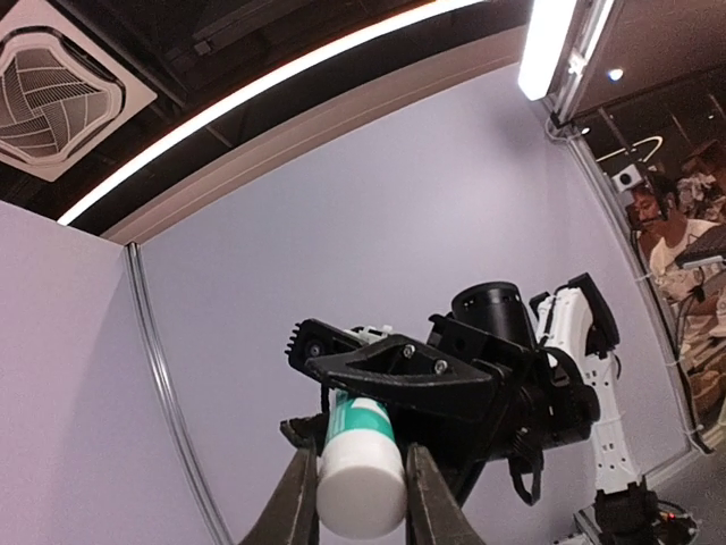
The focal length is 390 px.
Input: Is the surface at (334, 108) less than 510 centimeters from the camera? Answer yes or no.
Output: yes
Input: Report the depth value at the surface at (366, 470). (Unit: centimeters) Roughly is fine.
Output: It's about 8 centimeters away.
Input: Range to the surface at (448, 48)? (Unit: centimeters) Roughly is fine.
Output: The surface at (448, 48) sits about 214 centimeters away.
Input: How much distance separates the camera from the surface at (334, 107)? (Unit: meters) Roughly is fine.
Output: It's about 2.07 meters away.
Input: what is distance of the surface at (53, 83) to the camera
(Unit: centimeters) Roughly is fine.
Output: I'd say 126 centimeters.
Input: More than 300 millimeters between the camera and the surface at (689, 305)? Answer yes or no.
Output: yes
